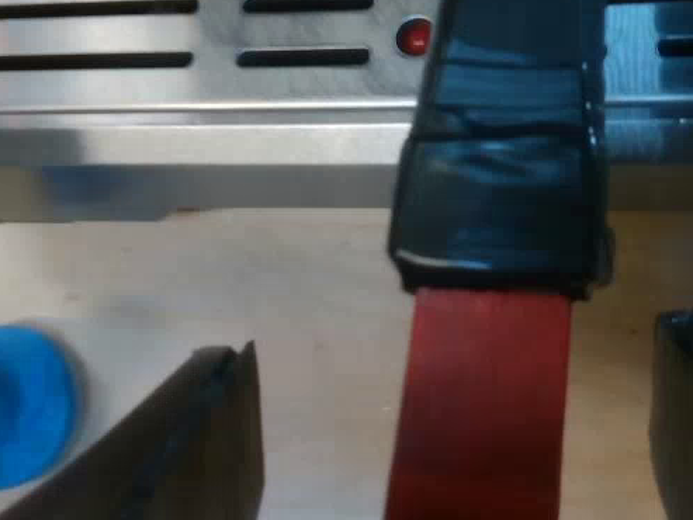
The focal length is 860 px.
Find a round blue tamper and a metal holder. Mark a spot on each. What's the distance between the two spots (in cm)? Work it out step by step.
Round blue tamper: pixel (17, 408), depth ≈ 25.7 cm
Metal holder: pixel (516, 128), depth ≈ 10.4 cm
Difference in the image plane ≈ 15.1 cm
Depth difference = 25.7 - 10.4 = 15.3 cm
Distance = √(difference in the image plane² + depth difference²) = √(15.1² + 15.3²) = 21.5 cm
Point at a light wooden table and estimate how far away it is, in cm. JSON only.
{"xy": [144, 267], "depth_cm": 28.4}
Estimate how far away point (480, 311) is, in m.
0.102
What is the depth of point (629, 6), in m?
0.217
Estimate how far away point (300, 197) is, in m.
0.247
